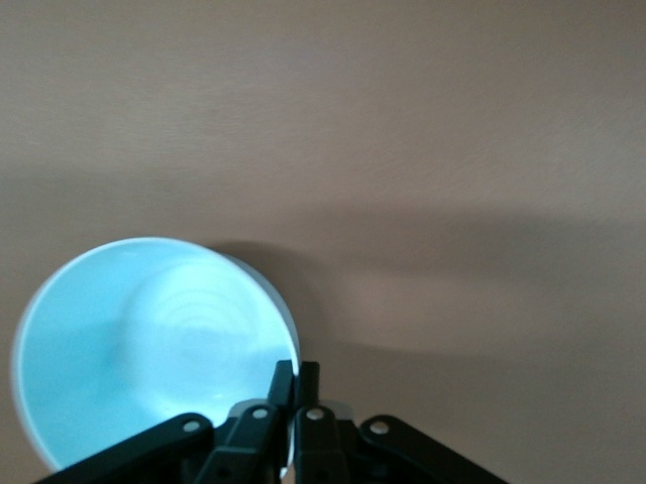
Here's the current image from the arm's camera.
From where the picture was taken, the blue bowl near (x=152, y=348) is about 188 millimeters away.
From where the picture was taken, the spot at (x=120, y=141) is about 178 millimeters away.
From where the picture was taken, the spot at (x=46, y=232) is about 187 millimeters away.
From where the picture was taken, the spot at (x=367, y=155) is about 172 millimeters away.
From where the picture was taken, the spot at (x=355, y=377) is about 189 millimeters away.
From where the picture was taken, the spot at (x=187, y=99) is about 173 millimeters away.
